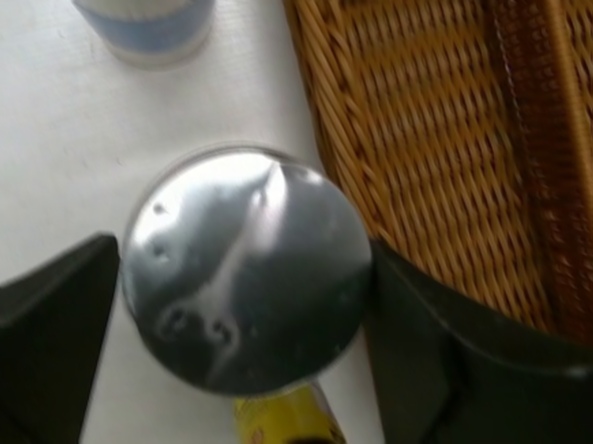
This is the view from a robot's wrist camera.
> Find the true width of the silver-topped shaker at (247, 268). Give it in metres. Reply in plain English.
My estimate is 0.057 m.
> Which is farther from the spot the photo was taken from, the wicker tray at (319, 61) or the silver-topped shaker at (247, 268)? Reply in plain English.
The wicker tray sits farther back.
